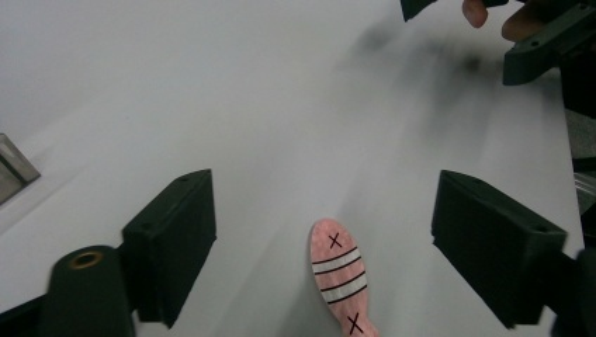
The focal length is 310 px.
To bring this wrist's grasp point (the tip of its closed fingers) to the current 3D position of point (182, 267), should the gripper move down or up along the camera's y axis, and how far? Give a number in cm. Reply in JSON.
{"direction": "down", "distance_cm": 1.7}

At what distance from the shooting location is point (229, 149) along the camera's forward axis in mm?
173

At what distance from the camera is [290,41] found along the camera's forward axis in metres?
0.25

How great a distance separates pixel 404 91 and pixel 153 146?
177mm

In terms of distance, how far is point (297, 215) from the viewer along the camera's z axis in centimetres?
15.5

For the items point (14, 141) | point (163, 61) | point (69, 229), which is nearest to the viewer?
point (69, 229)

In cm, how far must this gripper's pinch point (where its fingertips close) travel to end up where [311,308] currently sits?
5.5

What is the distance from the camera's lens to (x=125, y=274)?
66 millimetres

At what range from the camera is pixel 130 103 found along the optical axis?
0.602 ft

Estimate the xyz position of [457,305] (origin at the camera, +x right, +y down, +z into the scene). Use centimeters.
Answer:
(7.3, 6.3, 13.9)

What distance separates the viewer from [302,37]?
0.837ft

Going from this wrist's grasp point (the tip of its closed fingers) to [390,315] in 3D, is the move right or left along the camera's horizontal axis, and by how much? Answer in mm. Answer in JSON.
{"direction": "right", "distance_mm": 31}

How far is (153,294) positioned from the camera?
0.07 meters

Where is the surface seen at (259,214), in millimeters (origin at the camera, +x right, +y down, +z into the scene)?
(-19, 23, 152)

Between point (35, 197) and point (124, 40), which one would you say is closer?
point (35, 197)

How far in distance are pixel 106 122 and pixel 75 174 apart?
3.7 centimetres

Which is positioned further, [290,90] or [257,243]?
[290,90]

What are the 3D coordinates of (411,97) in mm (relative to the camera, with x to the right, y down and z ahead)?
(84, -53, 226)

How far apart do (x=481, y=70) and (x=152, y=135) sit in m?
0.27

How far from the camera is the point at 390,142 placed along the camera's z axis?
19.5 centimetres

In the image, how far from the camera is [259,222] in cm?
14.9

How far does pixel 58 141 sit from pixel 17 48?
0.305ft

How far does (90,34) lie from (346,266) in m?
0.23

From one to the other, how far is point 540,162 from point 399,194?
114 mm

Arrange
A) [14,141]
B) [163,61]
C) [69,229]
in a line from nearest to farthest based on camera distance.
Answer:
1. [69,229]
2. [14,141]
3. [163,61]

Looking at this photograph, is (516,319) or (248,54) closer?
(516,319)

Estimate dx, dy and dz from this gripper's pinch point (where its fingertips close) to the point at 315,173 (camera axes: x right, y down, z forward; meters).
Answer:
(0.000, -0.005, 0.059)
